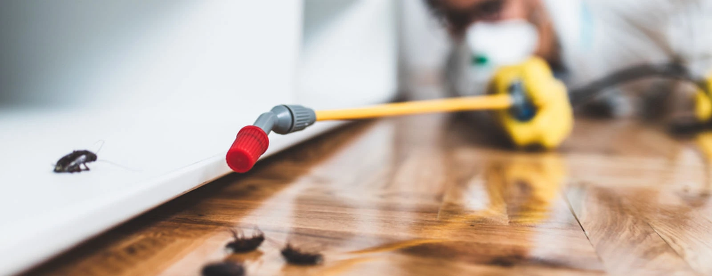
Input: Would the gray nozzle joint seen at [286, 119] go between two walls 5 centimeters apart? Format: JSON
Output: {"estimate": true}
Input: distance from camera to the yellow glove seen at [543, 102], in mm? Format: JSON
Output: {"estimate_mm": 729}
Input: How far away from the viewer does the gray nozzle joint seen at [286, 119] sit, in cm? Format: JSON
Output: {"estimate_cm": 48.5}
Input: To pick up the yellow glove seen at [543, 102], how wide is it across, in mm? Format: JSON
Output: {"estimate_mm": 98}
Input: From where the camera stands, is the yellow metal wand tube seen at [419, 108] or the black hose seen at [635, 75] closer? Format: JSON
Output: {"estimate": "yellow metal wand tube"}
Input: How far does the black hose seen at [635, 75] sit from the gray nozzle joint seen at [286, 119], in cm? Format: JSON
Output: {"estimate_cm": 69.7}
